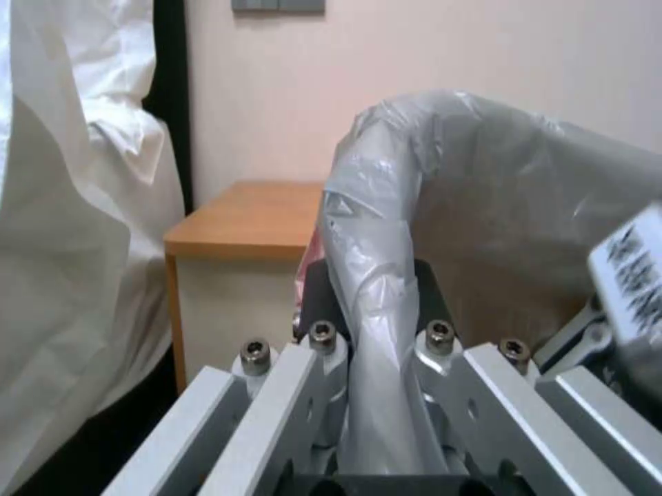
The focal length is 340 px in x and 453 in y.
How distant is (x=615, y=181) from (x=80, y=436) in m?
0.432

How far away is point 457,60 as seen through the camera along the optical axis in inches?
24.93

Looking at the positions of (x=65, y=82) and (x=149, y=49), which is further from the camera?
(x=149, y=49)

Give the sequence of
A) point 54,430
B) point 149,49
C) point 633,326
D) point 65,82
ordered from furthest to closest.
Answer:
point 149,49 → point 54,430 → point 65,82 → point 633,326

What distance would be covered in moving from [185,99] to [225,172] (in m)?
0.121

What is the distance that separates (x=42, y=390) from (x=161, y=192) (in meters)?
0.320

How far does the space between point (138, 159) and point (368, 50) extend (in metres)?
0.420

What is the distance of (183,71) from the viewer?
0.609 meters

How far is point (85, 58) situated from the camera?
43.0 cm

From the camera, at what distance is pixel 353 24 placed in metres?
0.618

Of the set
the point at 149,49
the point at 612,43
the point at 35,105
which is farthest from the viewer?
the point at 612,43

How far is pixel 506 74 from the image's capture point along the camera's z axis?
0.638 metres

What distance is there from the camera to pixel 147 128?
0.443 m

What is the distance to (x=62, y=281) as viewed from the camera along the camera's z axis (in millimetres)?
224

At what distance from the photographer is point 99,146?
0.381 meters

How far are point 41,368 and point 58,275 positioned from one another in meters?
0.046

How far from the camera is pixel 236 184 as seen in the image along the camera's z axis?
634mm

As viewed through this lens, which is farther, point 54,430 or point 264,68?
point 264,68

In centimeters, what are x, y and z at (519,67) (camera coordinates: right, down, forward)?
(35.6, -25.8, 63.5)

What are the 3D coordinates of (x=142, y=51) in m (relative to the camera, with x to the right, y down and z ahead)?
(-0.277, -0.217, 0.490)

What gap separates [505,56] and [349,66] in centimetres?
29.4

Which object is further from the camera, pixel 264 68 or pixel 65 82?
pixel 264 68

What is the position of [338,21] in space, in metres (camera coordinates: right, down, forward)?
(0.013, -0.312, 0.617)
